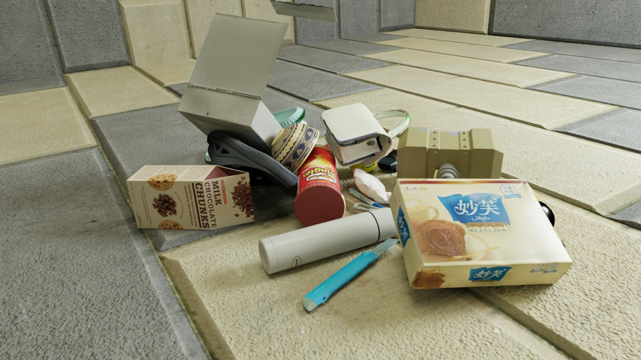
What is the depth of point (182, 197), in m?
0.784
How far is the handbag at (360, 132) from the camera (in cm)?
93.3
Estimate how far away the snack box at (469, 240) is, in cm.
63.9
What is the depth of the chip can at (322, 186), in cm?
86.0
